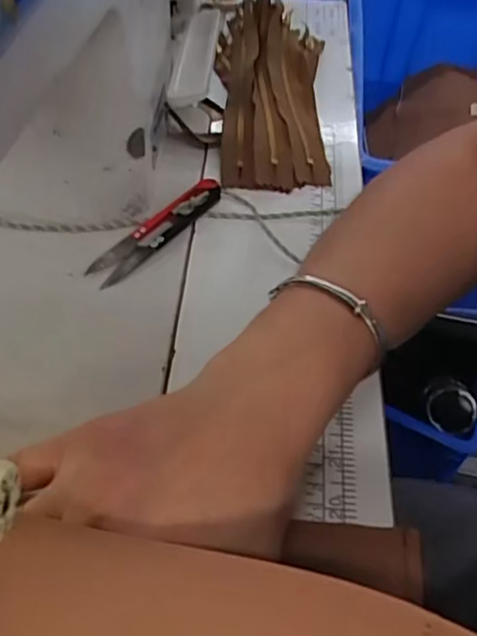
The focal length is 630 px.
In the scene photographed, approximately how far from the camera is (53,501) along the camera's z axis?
232 millimetres

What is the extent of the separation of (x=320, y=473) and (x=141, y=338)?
0.119 meters

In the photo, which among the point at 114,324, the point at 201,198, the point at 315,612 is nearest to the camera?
the point at 315,612

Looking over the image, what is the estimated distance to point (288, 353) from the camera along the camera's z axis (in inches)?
10.29

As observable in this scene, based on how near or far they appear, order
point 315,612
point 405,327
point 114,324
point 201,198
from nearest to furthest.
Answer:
point 315,612, point 405,327, point 114,324, point 201,198

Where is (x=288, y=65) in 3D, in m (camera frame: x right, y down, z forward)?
(0.038, -0.193, 0.476)

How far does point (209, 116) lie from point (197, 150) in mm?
45

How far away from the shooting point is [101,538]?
210 mm

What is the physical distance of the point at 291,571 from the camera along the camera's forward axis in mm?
203

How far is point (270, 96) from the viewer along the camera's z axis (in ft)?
1.505

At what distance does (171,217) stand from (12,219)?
9.6 cm

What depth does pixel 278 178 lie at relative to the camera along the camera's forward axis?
421mm

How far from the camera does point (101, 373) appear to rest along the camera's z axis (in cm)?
32.8

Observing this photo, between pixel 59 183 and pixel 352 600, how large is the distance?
275mm

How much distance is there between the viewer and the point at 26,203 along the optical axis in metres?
0.376

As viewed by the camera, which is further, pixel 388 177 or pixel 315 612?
pixel 388 177

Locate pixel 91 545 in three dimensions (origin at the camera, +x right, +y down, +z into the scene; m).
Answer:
(-0.049, 0.076, 0.210)

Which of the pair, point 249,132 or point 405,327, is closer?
point 405,327

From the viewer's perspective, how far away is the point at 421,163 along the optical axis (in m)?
0.352

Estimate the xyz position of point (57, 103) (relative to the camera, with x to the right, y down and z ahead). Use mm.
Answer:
(-92, -110, 321)

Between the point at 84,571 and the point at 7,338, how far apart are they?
0.535 ft

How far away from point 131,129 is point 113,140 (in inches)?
0.46
